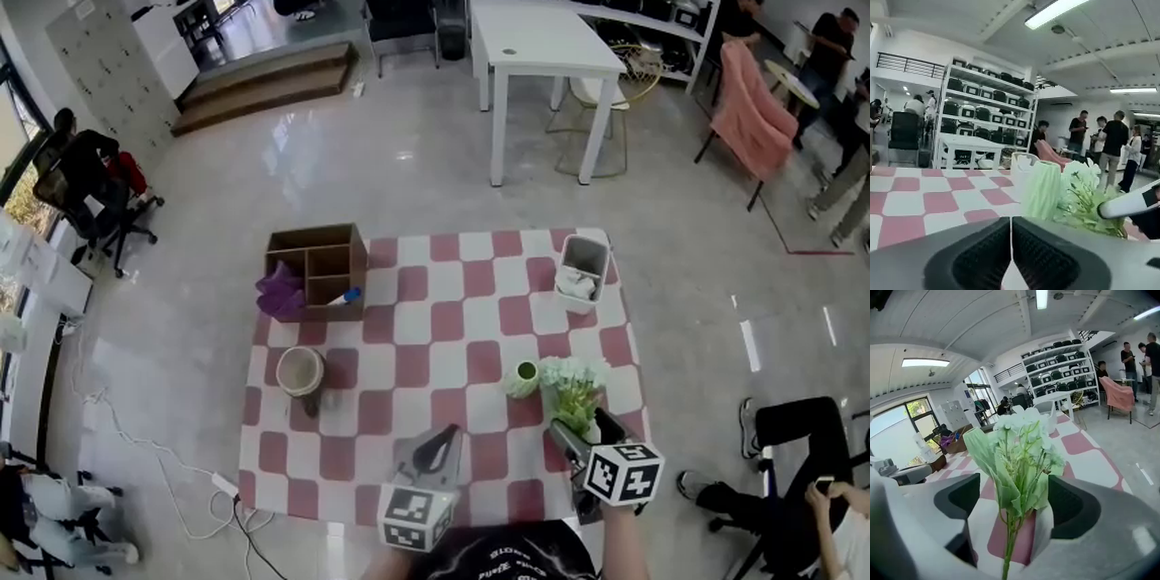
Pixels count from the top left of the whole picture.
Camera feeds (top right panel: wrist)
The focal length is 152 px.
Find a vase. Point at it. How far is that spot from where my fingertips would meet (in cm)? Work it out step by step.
Where the fingertips would meet: pixel (1019, 213), depth ~ 11.0 cm
Vase: pixel (1043, 189), depth ~ 20.3 cm
Ahead = object depth - fingertip depth = 20.3 - 11.0 = 9.3 cm
Right of the fingertips ~ 3.9 cm
Down from the fingertips ~ 1.0 cm
Distance = sqrt(ahead**2 + right**2 + down**2) = sqrt(9.3**2 + 3.9**2 + 1.0**2) = 10.1 cm
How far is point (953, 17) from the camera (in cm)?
232.4
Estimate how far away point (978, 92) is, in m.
2.709
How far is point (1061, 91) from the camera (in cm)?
507.8
